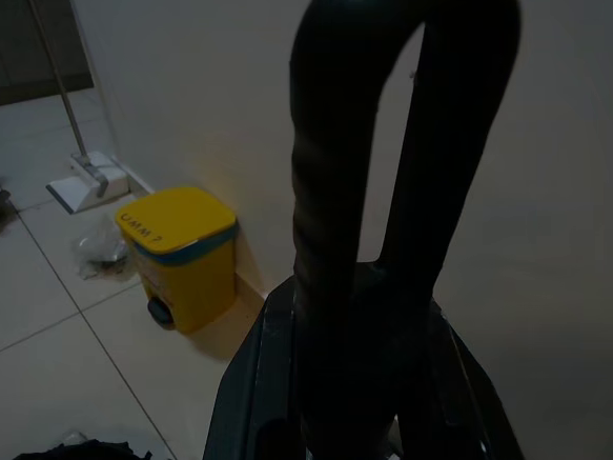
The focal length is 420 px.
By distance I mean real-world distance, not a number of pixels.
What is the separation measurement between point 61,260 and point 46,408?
430 mm

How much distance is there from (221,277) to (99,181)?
60.7 centimetres

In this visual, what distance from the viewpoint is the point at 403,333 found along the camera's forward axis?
66 millimetres

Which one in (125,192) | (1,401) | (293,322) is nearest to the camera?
(293,322)

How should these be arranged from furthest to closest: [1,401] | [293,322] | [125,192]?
[125,192] > [1,401] > [293,322]

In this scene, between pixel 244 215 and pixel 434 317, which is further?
pixel 244 215

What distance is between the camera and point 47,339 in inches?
37.02

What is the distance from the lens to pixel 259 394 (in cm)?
6.8

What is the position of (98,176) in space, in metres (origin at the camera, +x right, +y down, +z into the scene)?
(-0.640, -0.165, 1.302)

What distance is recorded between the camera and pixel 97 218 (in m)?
1.26

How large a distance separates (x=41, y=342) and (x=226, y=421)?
3.485ft

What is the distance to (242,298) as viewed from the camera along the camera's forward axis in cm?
103.4

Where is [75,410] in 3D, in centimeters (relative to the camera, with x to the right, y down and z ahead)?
(-45.7, 35.5, 82.5)

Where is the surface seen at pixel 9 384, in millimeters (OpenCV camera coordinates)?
(-605, 316, 857)

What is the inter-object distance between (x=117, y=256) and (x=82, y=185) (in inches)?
15.85

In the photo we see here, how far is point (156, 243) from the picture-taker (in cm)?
81.5

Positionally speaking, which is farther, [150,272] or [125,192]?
[125,192]

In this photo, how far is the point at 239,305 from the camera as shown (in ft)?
3.41

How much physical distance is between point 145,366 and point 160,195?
0.37 meters

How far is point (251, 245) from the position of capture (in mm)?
916

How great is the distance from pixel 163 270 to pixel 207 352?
0.742 ft

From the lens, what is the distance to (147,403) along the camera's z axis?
2.759 feet

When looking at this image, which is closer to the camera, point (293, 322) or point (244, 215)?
point (293, 322)
